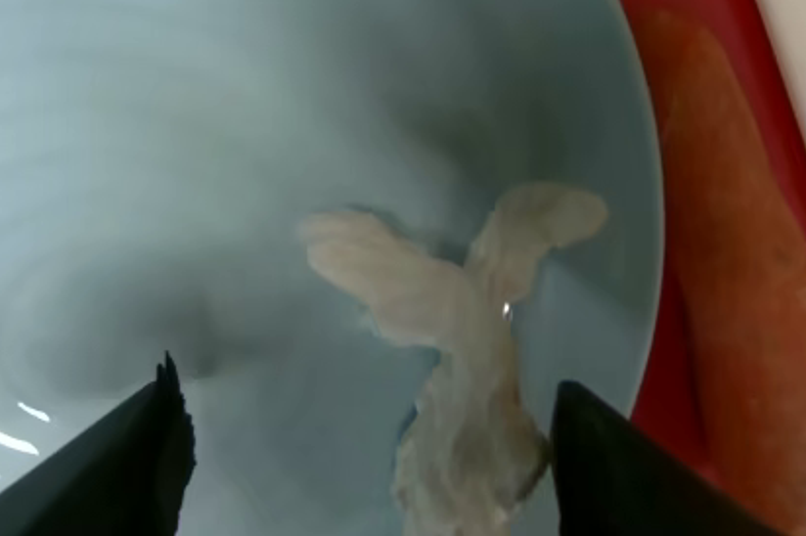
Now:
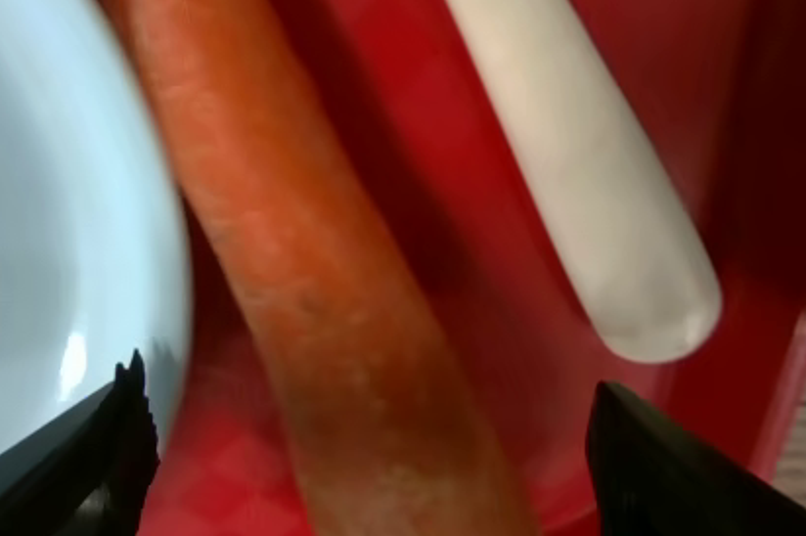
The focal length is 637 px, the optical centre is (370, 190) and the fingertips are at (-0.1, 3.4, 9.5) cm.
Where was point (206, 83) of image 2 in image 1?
[731, 118]
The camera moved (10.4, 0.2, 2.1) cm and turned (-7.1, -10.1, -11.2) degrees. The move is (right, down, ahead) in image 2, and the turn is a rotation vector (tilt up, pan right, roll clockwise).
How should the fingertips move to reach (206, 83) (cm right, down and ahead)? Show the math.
Same point in image 1: (731, 118)
Lens distortion: small
Without the rotation = (731, 118) rotated by (7.1, 10.1, 11.2) degrees = (922, 117)
Disparity in x = 922 − 206 = 716 px
Pixels from centre = 922 − 370 = 552 px
Depth = (focal length × move right − pixels from centre × move ahead) / disparity = (637 × 10.4 − 552 × 2.1) / 716 = (6624.8 − 1159.2) / 716 = 5465.6 / 716 = 7.6 cm
Right of the camera = (x − centre x) × depth / focal length = (206 − 370) × 7.6 / 637 = -2.0 cm
Down from the camera = (y − centre y) × depth / focal length = (83 − 190) × 7.6 / 637 = -1.3 cm
From the fingertips = (right, down, depth) − fingertips = (-2.0, -1.3, 7.6) − (-0.1, 3.4, 9.5) = (-1.9, -4.7, -1.9) cm
Would closing now pinch that exact spot? no
